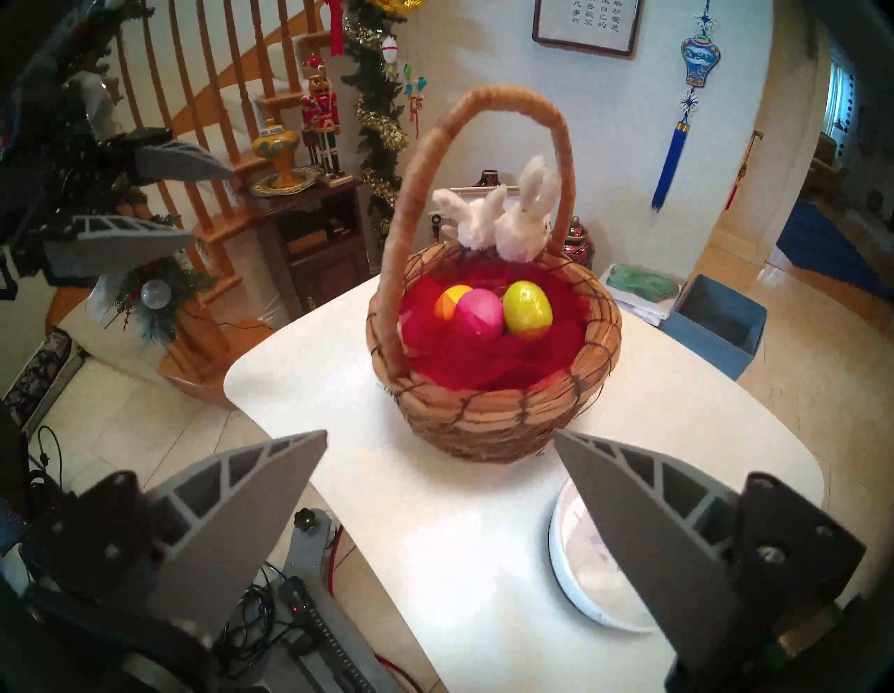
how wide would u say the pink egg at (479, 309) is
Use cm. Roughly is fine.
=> 4 cm.
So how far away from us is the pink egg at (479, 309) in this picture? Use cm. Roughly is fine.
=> 26 cm.
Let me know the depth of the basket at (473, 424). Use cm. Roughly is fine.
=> 23 cm.
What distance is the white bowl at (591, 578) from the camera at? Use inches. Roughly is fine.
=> 9 in.
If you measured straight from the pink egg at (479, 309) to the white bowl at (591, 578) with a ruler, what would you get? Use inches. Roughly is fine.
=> 9 in.
